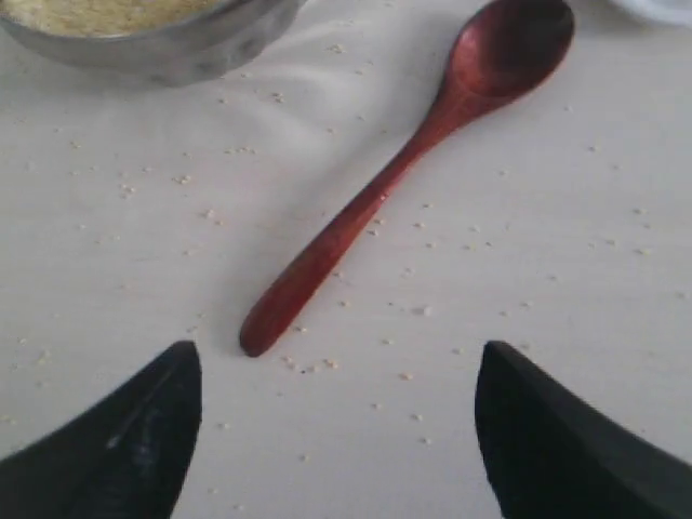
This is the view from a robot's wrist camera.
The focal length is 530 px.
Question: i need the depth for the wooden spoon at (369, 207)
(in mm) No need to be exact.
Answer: 205mm.

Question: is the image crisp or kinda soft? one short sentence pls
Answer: It's a bit soft, with fine detail blurred.

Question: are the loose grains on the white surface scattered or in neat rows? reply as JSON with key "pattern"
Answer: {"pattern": "scattered"}

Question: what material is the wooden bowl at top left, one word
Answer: Metal

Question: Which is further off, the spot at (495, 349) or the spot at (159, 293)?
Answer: The spot at (159, 293).

